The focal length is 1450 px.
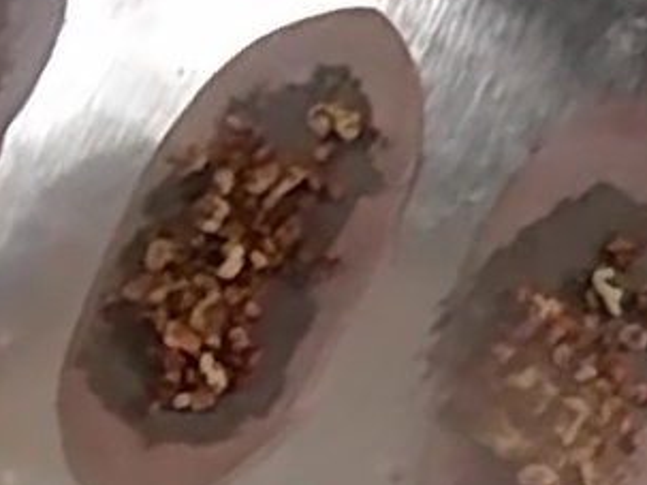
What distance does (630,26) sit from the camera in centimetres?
53.2

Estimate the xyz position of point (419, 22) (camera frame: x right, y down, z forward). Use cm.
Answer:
(3.5, -8.1, 53.8)

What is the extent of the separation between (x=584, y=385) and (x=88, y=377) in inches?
6.73

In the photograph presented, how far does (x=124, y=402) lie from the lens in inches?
19.97

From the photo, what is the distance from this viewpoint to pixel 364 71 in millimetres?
529

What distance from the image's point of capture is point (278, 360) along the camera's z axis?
50.8 centimetres

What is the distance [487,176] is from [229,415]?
12.5 cm

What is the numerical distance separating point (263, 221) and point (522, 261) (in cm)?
9.1

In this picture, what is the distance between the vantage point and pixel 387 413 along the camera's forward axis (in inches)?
19.82

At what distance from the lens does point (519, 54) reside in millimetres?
533

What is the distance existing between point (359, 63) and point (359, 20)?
0.67 inches

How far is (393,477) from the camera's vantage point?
0.498m

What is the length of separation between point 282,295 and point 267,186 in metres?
0.038

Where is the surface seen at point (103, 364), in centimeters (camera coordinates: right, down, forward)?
(-7.6, 4.2, 51.0)

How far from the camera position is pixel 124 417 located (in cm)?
50.6

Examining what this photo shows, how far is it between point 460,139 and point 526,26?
1.99 inches

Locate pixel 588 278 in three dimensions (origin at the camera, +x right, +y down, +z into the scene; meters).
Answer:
(0.091, 0.012, 0.497)

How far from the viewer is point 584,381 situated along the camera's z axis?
1.591ft
